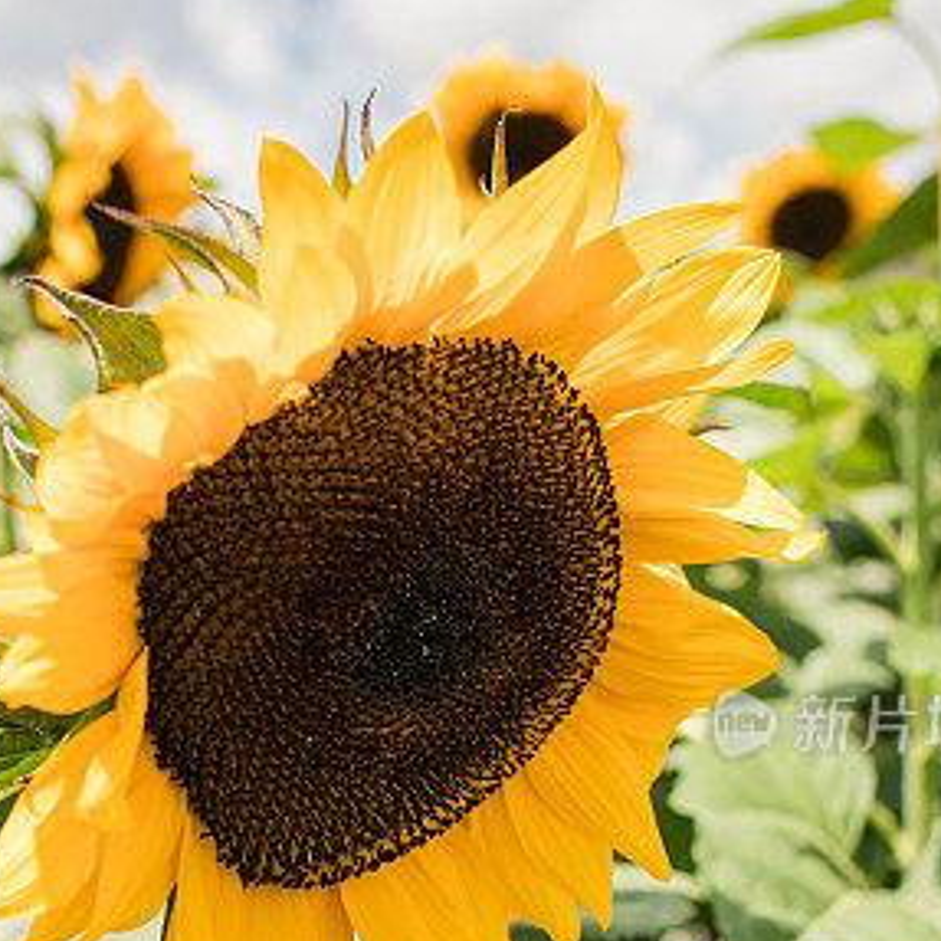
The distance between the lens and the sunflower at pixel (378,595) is 0.468 metres.
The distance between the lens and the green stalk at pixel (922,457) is 0.802 metres.
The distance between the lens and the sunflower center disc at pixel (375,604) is 0.468 metres.
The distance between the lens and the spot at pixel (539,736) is 0.508 metres.
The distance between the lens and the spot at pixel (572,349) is 0.475 metres.
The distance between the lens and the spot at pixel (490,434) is 0.467 metres.
